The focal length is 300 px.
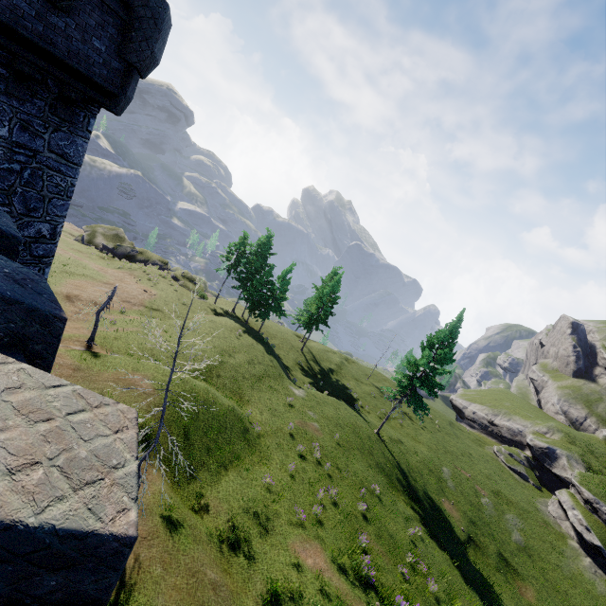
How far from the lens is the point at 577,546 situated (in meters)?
31.5

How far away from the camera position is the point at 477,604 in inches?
800

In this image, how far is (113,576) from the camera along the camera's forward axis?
7.29ft

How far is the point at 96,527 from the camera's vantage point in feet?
6.63

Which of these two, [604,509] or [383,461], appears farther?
[604,509]

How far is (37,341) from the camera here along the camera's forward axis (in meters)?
4.04

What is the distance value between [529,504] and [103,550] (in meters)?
48.3

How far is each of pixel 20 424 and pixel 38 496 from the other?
55cm

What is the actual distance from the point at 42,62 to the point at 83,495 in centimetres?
969

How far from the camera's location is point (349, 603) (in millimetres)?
12969

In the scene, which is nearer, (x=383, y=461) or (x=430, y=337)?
(x=383, y=461)

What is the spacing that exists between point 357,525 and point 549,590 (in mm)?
22674

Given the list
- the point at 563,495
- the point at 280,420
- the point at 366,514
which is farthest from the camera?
the point at 563,495

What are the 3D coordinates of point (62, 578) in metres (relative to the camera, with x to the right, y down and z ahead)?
(-1.59, 1.83, 2.01)

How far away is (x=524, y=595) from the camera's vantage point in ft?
82.1

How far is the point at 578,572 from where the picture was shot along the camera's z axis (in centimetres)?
2867

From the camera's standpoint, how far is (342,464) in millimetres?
23422

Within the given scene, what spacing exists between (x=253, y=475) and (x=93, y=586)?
1654cm

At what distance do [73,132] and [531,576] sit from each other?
142 ft

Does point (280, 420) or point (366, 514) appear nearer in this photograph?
point (366, 514)

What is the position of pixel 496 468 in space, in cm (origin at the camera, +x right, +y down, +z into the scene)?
(2554, 2180, 3997)

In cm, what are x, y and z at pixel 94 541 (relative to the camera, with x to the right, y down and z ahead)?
(-138, 157, 200)

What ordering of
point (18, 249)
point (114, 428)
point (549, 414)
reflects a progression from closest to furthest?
point (114, 428) < point (18, 249) < point (549, 414)
